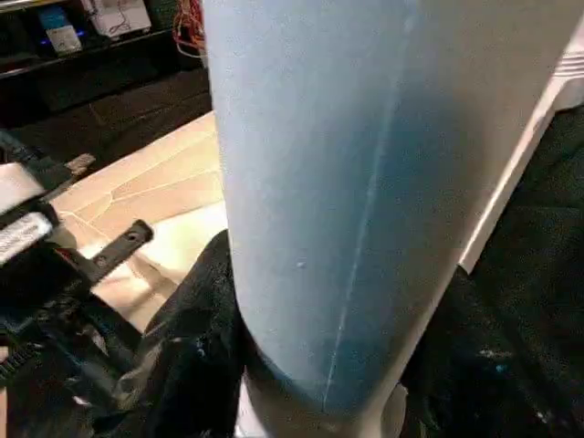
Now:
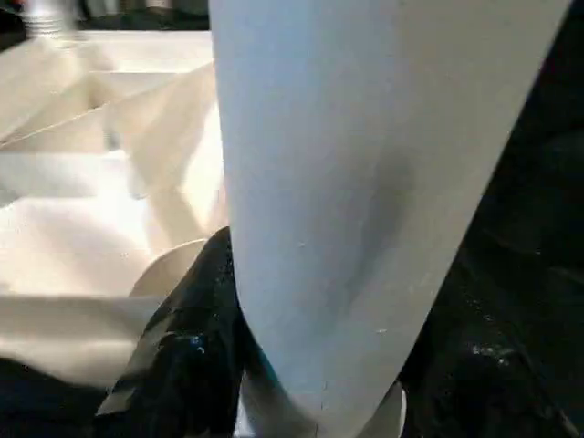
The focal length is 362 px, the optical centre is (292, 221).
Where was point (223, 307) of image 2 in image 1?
on the gripper
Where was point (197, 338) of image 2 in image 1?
on the gripper
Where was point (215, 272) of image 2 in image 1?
on the gripper
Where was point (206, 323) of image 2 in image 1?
on the gripper
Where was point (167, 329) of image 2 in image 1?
on the gripper
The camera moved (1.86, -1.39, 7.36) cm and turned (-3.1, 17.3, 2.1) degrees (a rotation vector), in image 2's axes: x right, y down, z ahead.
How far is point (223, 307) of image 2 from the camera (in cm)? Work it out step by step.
Same point in image 1: it moves with the camera, so can't triangulate
Depth ≈ 6.8 cm
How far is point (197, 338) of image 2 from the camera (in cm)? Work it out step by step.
Same point in image 1: it moves with the camera, so can't triangulate
Depth ≈ 6.0 cm
